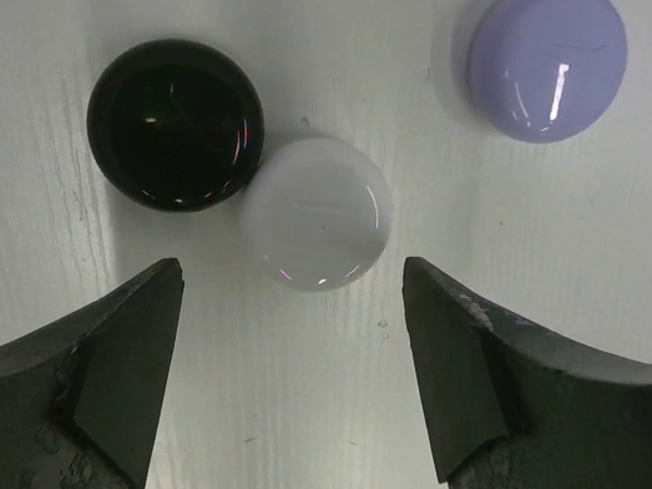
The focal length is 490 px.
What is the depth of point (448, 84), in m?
0.161
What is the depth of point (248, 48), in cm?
14.7
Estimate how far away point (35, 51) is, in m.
0.138
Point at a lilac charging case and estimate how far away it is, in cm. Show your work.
Position in the image: (549, 50)
Endpoints: (469, 62), (625, 62)
Size in pixels = 625 - 469 = 156 px
Real size ~ 4.9 cm
Distance from the camera = focal length * real size / size in pixels = 490 * 4.9 / 156 = 15.4 cm
